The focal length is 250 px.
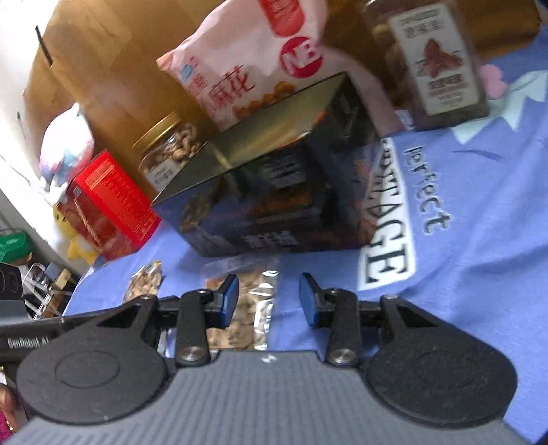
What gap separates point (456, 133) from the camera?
0.162 metres

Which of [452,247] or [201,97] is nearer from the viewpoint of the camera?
[452,247]

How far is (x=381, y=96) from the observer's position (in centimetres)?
22.0

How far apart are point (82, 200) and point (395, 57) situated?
52.7cm

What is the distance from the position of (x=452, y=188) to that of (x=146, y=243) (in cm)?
47.0

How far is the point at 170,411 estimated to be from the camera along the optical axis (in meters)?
0.035

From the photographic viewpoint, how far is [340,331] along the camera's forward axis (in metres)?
0.068

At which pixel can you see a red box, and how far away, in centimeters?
(110, 202), 41.4 centimeters

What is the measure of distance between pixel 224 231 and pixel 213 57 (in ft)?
0.631

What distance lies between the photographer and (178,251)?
0.329 m

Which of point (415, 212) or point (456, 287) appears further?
point (415, 212)

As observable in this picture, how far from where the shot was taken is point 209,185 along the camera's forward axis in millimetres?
173

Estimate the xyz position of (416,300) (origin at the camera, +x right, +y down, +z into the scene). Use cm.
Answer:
(6.8, 3.7, 9.9)

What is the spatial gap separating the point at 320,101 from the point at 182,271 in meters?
0.230

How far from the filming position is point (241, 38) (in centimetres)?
21.6

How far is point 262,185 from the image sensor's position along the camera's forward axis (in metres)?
0.152

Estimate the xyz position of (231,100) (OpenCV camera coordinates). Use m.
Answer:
(-0.042, -0.137, 0.264)

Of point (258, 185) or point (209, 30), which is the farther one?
point (209, 30)
